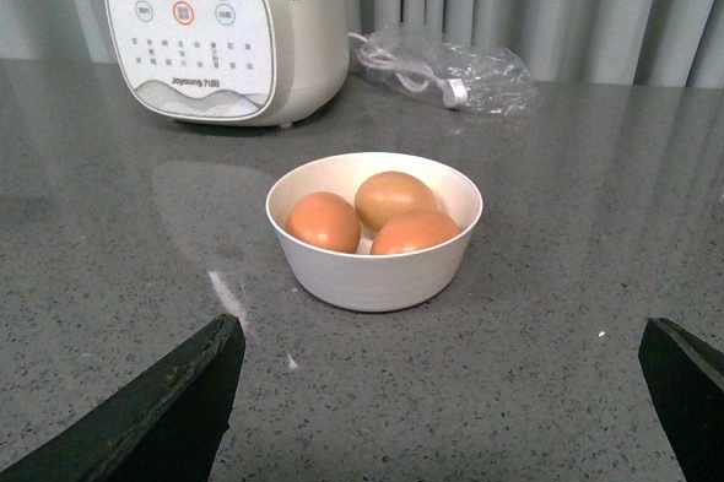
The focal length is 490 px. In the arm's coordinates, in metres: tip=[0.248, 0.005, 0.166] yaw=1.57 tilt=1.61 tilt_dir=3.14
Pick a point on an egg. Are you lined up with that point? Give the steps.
Egg: at (323, 220)
Going straight down, the gripper lands: below the image
Gap right in the image ~ -0.047 m
Gap up in the image ~ 0.154 m
Image right, in the arm's axes = (cos(yaw), sin(yaw)) = (cos(1.57), sin(1.57)) = (0.001, 1.000)
Image up, in the arm's axes = (-sin(yaw), cos(yaw)) = (-1.000, 0.001)
Move = gap right * image right + gap up * image up = -0.047 * (0.001, 1.000) + 0.154 * (-1.000, 0.001) = (-0.154, -0.047) m
Target = tip + move = (0.248, 0.005) + (-0.154, -0.047) = (0.094, -0.042) m
Distance to move = sqrt((-0.154)**2 + (-0.047)**2) = 0.161 m
Lined up (within 0.02 m)? 0.161 >= 0.02, so no
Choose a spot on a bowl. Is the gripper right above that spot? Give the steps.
Bowl: at (358, 281)
Going straight down, the gripper lands: below the image
Gap right in the image ~ -0.026 m
Gap up in the image ~ 0.116 m
Image right, in the arm's axes = (cos(yaw), sin(yaw)) = (cos(1.57), sin(1.57)) = (0.001, 1.000)
Image up, in the arm's axes = (-sin(yaw), cos(yaw)) = (-1.000, 0.001)
Move = gap right * image right + gap up * image up = -0.026 * (0.001, 1.000) + 0.116 * (-1.000, 0.001) = (-0.116, -0.026) m
Target = tip + move = (0.248, 0.005) + (-0.116, -0.026) = (0.132, -0.021) m
Distance to move = sqrt((-0.116)**2 + (-0.026)**2) = 0.119 m
Lined up (within 0.02 m)? 0.119 >= 0.02, so no
